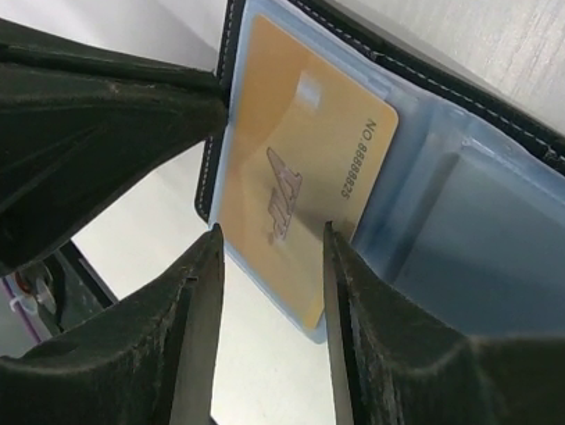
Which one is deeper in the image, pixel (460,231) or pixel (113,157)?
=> pixel (113,157)
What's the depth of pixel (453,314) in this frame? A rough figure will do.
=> about 0.13m
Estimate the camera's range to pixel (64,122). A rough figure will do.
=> about 0.14m
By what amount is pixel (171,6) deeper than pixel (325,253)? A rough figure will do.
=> about 0.04m
